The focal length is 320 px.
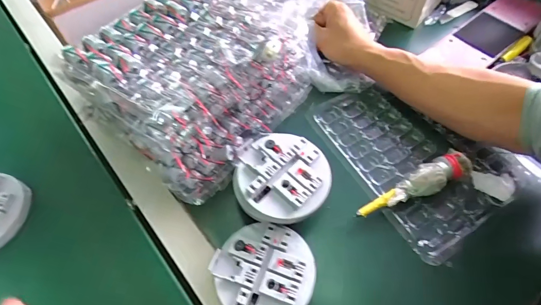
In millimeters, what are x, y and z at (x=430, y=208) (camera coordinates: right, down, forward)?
(194, 67, 385)

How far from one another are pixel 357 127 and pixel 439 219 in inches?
6.19

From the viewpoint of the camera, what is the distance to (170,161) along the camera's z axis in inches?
14.18

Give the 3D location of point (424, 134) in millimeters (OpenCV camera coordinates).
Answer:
(218, -26, 446)

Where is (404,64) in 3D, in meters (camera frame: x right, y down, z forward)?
(0.185, -0.121, 0.435)

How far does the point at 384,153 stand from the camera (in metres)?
0.431

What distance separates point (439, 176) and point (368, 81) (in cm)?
19.2

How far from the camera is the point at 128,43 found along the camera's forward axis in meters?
0.363

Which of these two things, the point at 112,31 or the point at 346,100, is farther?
the point at 346,100

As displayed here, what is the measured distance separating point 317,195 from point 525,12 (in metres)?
0.551

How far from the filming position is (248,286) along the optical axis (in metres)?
0.330

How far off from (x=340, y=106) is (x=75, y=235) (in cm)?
47.3

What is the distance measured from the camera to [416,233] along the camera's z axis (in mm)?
370

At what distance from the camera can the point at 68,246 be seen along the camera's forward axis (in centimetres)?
53.5

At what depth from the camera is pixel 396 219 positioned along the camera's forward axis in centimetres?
37.9

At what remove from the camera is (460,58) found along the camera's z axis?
1.661 ft

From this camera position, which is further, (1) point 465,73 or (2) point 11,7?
(2) point 11,7

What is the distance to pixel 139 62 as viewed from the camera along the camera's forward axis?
1.098ft

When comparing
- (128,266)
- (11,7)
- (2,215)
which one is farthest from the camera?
(11,7)

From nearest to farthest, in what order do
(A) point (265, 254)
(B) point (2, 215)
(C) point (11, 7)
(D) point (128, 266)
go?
(A) point (265, 254) < (B) point (2, 215) < (D) point (128, 266) < (C) point (11, 7)

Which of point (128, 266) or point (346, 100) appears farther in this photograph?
point (128, 266)

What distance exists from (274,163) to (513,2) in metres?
0.584

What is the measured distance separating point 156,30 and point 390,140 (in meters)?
0.331
